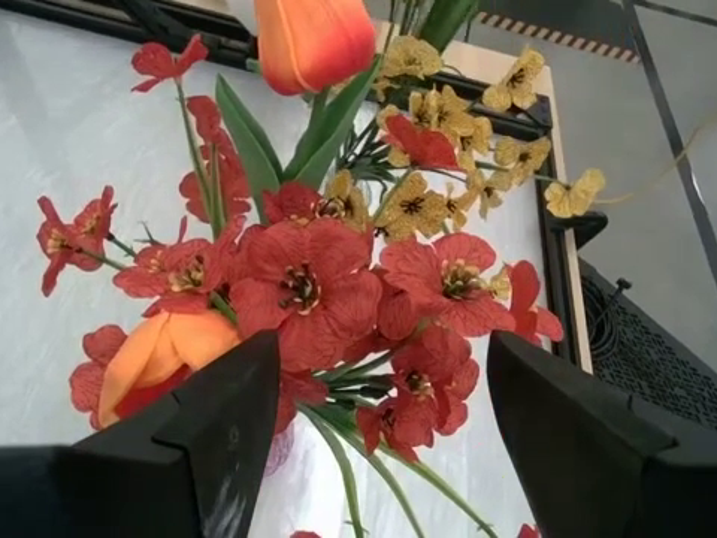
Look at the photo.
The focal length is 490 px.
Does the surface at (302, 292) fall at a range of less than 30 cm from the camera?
Yes.
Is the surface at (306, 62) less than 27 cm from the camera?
Yes.
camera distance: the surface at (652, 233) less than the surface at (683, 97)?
Yes.
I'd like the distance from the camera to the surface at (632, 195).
198.6 cm.
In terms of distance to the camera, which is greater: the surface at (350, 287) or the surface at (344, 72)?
The surface at (344, 72).
